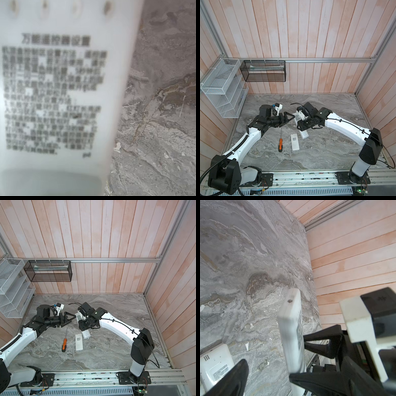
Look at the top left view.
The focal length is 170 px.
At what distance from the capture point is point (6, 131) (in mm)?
53

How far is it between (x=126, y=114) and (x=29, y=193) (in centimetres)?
20.3

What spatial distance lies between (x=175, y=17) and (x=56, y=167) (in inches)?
10.18

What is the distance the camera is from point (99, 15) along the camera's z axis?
0.165 ft

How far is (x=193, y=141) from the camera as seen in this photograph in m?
0.26

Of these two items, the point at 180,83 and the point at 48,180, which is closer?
the point at 48,180

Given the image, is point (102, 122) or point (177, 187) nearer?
point (102, 122)

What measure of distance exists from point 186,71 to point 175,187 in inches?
5.52

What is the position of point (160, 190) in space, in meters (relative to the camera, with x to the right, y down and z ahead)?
(0.078, 0.115, 0.252)

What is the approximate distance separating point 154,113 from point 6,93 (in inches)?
9.06

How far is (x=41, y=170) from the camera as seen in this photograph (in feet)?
0.19

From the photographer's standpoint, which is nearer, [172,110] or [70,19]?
[70,19]

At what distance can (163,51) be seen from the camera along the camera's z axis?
0.26 m

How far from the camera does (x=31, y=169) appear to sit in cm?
5.9

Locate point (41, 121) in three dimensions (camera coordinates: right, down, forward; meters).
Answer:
(-0.019, 0.007, 0.054)

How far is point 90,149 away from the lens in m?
0.06

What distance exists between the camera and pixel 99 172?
0.07 meters

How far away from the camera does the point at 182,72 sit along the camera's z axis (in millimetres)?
260

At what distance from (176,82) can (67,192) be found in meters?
0.23

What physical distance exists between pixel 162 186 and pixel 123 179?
48mm

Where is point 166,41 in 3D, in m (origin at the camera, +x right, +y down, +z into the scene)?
(0.081, -0.067, 0.261)
